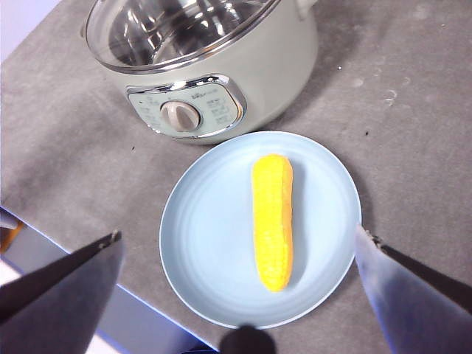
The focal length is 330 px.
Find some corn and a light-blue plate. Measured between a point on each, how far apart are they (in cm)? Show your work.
Corn: pixel (273, 175), depth ≈ 32.0 cm
Light-blue plate: pixel (205, 240), depth ≈ 35.0 cm
Difference in the image plane ≈ 9.7 cm
Depth difference = 35.0 − 32.0 = 3.0 cm
Straight-line distance = √(difference in the image plane² + depth difference²) = √(9.7² + 3.0²) = 10.2 cm
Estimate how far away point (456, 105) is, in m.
0.337
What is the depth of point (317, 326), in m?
0.280
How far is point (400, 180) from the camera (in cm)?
31.9
